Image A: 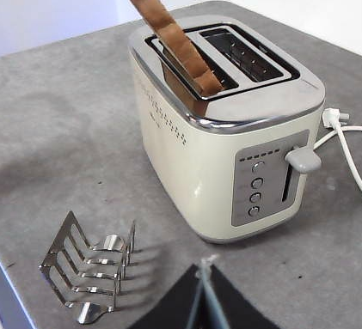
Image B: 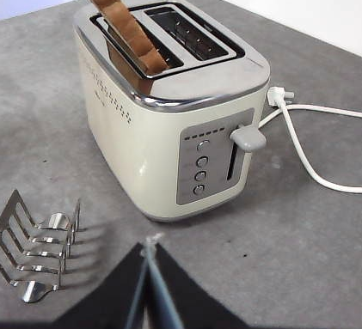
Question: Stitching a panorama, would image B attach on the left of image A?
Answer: No.

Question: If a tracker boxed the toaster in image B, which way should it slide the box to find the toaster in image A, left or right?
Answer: Right.

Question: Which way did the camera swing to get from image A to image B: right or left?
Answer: Right.

